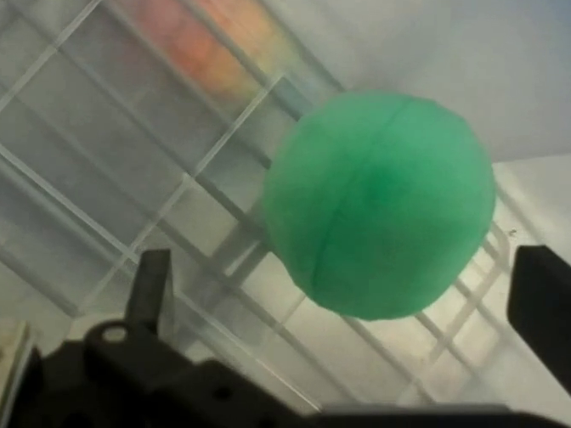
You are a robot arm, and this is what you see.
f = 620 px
<question>What's the z-distance of the point at (335, 203) from the camera? A rough figure will do.</question>
<answer>approximately 6 inches</answer>
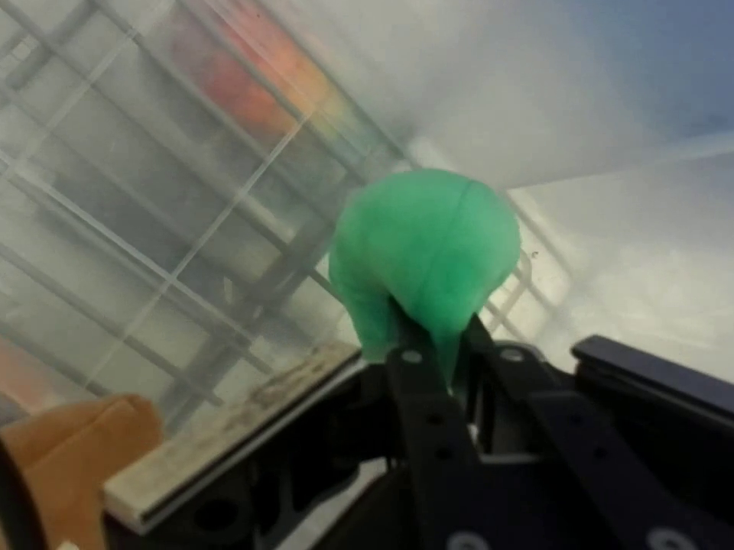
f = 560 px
<question>What's the z-distance of the point at (483, 280) from the camera? A rough figure will do.</question>
<answer>approximately 6 inches</answer>
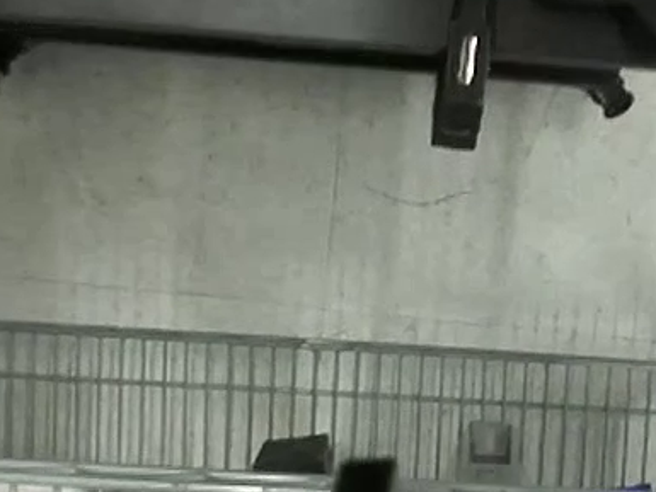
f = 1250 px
<question>What's the z-distance of the point at (159, 443) from the camera? A rough figure will do.</question>
<answer>approximately 50 inches</answer>
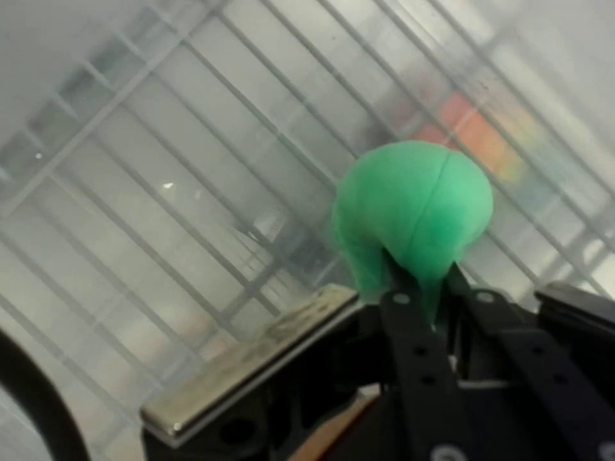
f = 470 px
<question>What's the z-distance of the point at (216, 364) from the camera? A rough figure will do.</question>
<answer>approximately 4 inches</answer>
